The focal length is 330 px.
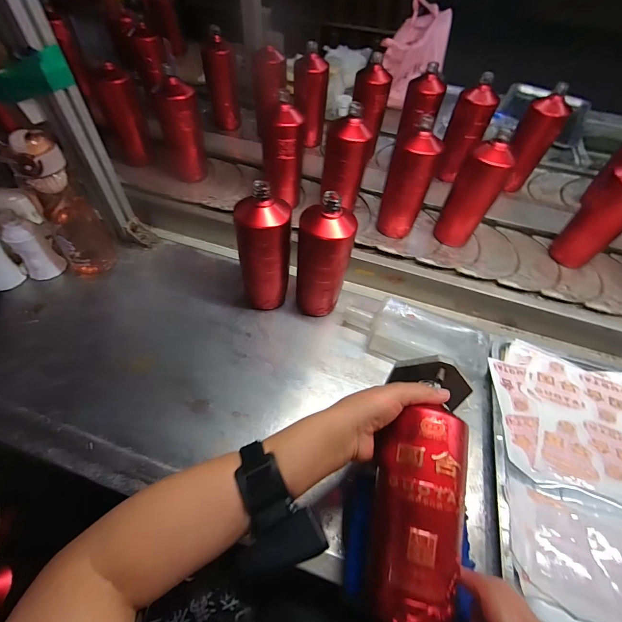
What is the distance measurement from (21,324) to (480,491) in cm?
73.5

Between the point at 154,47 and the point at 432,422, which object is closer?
the point at 432,422

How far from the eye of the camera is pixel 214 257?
65.6cm

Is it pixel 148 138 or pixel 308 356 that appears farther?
pixel 148 138

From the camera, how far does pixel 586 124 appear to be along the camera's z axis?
113.4 cm

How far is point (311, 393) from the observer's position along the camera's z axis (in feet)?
1.613

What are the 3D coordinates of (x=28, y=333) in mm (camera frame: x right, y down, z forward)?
(-455, 36, 519)

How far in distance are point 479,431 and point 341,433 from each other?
11.49 inches

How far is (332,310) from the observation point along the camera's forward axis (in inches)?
23.00

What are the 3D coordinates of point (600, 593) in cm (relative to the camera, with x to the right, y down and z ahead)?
(32.5, 31.8, 37.1)

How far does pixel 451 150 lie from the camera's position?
78.3 centimetres

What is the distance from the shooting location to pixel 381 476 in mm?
329

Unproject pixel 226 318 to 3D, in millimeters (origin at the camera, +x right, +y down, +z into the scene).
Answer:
(-147, 13, 570)

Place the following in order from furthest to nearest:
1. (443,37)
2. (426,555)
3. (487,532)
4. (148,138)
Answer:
(443,37) > (148,138) > (487,532) > (426,555)

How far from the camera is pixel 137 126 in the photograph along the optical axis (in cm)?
74.1

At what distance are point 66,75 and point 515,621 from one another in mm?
793

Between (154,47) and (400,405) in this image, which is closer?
(400,405)

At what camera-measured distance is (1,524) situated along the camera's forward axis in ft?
1.567

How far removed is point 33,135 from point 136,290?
0.263 meters

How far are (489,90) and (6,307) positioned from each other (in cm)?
101.9

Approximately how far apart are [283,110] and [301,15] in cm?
177.6

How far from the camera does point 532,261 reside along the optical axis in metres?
0.679

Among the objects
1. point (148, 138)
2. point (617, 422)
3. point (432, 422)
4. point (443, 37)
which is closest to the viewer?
point (432, 422)
